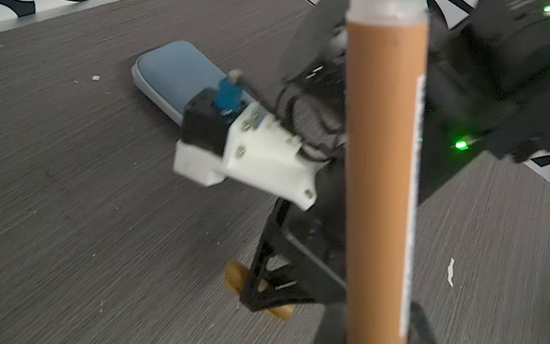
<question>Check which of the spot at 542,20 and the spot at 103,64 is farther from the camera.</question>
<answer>The spot at 103,64</answer>
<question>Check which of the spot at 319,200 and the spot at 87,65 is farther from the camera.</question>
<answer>The spot at 87,65</answer>
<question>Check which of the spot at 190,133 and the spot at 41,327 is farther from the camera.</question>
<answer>The spot at 41,327</answer>
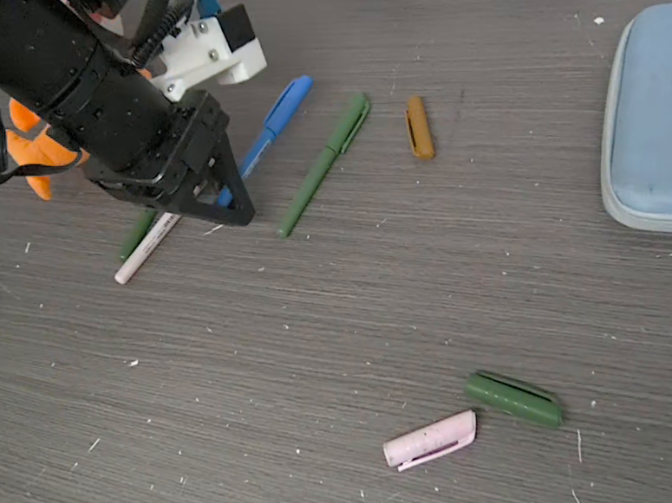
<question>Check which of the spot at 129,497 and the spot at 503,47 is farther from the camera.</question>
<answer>The spot at 503,47</answer>
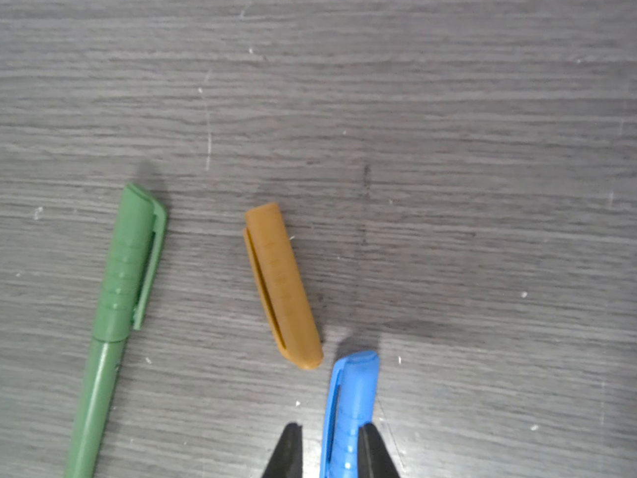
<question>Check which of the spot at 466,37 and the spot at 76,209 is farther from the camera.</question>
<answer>The spot at 76,209</answer>
